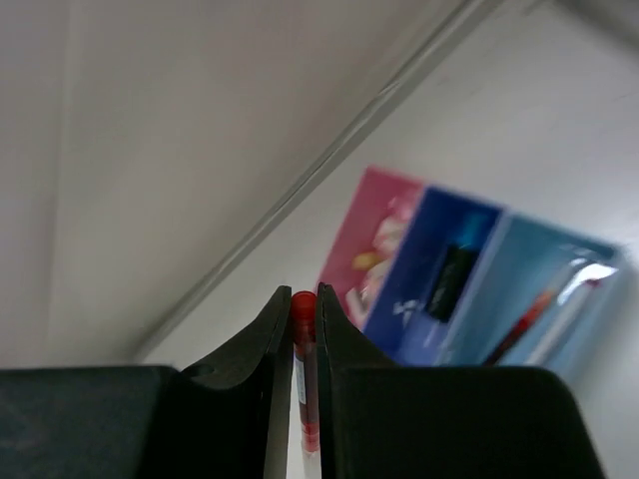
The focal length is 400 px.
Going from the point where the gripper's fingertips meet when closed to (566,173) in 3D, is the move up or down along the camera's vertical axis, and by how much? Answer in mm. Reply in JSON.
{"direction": "up", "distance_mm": 77}

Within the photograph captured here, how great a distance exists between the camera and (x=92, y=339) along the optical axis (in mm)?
800

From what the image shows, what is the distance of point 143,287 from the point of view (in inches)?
27.18

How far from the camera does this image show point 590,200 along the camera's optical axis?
12.12 inches

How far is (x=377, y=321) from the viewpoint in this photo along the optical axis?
358mm

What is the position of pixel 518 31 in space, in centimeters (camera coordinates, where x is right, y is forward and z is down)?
(19.3, 38.1, -20.6)

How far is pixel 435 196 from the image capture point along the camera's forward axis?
336 millimetres

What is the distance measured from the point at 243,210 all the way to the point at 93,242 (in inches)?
8.43

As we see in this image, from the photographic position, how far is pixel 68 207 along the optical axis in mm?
485

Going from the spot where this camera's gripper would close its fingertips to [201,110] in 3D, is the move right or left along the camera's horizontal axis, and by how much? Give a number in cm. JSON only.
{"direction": "left", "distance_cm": 12.9}

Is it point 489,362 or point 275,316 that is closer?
point 275,316

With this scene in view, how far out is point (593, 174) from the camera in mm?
310

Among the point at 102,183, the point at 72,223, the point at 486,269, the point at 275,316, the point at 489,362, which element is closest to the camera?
the point at 275,316

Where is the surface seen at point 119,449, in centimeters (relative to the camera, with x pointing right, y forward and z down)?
(-1.5, 3.0, 1.6)

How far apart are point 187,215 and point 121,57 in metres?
0.247

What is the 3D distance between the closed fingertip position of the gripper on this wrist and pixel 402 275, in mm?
220

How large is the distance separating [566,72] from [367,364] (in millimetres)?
378

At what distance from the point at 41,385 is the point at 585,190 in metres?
0.368

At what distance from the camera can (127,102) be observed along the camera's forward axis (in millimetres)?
400

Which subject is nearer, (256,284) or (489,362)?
(489,362)

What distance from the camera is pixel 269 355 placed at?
0.270 feet

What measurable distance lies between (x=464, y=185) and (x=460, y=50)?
157 mm

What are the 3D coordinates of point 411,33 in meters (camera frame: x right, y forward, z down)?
(0.104, 0.451, -0.241)

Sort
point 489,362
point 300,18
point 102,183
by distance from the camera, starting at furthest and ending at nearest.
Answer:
point 102,183 → point 300,18 → point 489,362

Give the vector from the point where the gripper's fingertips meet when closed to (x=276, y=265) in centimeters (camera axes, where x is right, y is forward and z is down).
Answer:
(-5.9, 41.3, 1.4)

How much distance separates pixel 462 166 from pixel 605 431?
0.247 metres

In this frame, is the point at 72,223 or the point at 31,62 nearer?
the point at 31,62
